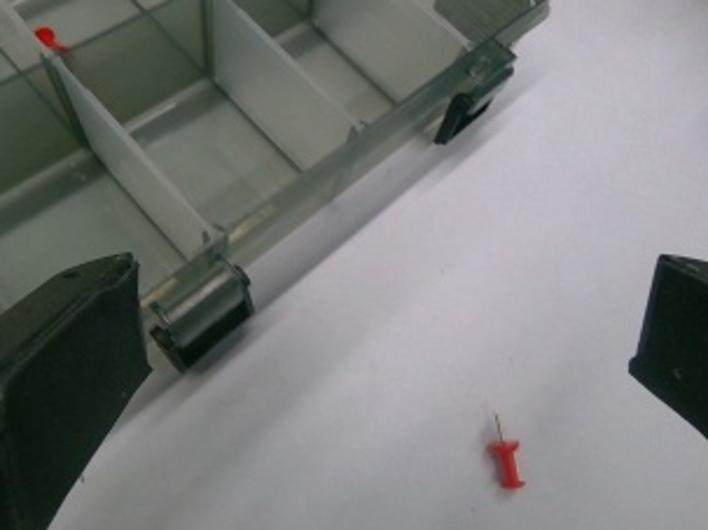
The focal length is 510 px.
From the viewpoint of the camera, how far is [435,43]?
0.16m

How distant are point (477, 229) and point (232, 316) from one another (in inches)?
3.72

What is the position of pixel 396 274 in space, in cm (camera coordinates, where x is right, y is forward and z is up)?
(1.4, 16.8, -0.3)

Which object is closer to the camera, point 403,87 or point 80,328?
point 80,328

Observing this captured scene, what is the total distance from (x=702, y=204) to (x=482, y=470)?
14.9 centimetres

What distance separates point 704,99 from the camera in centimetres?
23.7

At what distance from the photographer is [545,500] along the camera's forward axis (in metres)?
0.15

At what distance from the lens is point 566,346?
174mm

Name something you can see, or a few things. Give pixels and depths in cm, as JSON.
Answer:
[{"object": "red pushpin", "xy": [508, 463], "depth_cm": 15.0}]

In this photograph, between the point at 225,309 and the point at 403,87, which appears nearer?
the point at 225,309

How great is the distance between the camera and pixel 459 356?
16.4 centimetres

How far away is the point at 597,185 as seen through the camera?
203 millimetres

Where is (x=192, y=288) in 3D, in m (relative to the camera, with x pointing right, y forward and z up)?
(-0.037, 0.113, -0.005)

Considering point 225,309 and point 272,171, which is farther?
point 272,171

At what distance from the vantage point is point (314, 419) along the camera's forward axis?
0.479 ft

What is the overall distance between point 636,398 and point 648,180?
9.1cm

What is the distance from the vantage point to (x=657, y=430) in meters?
0.17

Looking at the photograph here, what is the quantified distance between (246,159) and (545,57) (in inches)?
5.59
